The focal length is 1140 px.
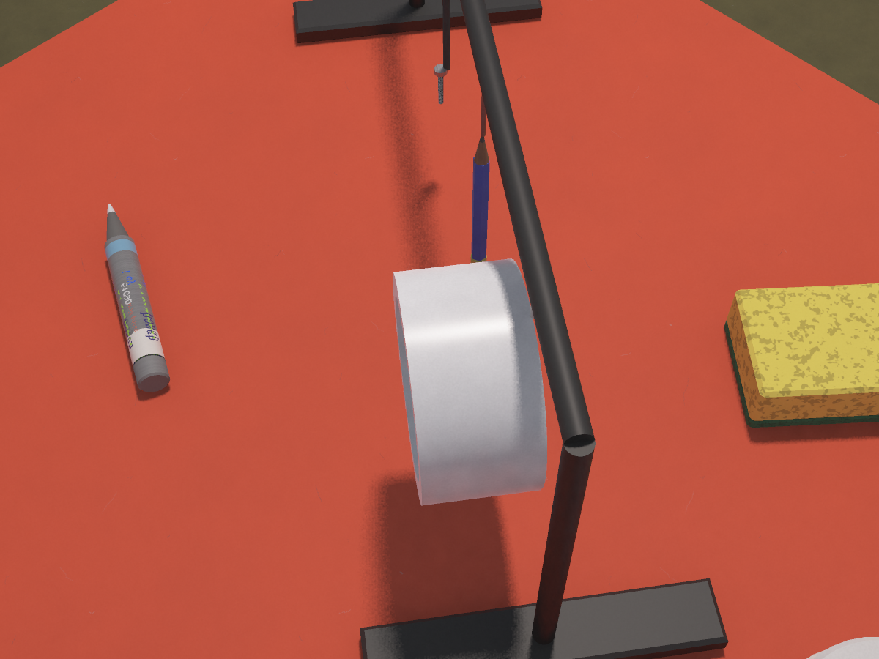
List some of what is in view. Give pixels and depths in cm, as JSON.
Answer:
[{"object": "bolt", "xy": [440, 73], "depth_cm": 61.0}, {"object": "marker", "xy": [135, 307], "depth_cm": 60.1}]

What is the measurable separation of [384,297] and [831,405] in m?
0.237

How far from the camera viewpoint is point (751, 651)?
1.678 feet

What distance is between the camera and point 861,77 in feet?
5.284

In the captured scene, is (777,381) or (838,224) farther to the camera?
(838,224)

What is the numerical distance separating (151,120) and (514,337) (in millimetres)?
372

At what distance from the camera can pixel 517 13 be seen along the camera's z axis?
0.743 m

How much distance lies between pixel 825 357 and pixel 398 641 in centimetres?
24.8

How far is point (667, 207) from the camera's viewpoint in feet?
2.160

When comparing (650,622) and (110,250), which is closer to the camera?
(650,622)

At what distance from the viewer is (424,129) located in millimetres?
695

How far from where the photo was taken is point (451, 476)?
1.410ft

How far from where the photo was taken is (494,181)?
671mm

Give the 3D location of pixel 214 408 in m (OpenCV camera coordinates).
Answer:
(-0.115, 0.040, 0.585)

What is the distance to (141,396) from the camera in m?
0.590

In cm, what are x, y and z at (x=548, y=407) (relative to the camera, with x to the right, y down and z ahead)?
(5.5, 4.0, 58.4)

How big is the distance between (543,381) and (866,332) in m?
0.162

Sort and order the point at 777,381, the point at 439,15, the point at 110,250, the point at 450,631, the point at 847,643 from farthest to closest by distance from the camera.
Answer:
the point at 439,15, the point at 110,250, the point at 777,381, the point at 450,631, the point at 847,643
